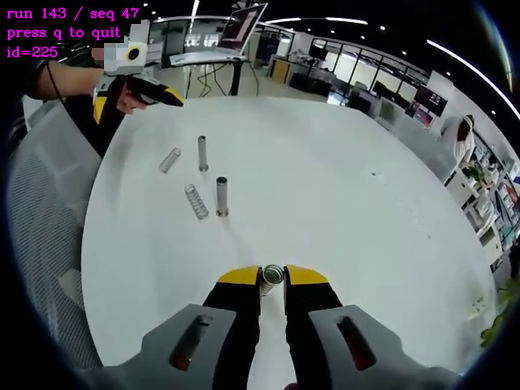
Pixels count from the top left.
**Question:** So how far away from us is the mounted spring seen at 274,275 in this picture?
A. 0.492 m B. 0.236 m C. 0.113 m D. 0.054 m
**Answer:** C.

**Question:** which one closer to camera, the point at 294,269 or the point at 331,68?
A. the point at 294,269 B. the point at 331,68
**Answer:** A.

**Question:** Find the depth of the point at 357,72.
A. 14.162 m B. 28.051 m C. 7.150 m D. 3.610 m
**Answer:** D.

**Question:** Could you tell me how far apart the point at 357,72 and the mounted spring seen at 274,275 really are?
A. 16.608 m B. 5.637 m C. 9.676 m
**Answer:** B.

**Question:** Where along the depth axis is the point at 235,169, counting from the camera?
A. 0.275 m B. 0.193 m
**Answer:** A.

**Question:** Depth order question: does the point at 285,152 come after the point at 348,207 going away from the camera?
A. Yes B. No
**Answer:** A.

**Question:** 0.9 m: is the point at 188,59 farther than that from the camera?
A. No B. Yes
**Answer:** A.

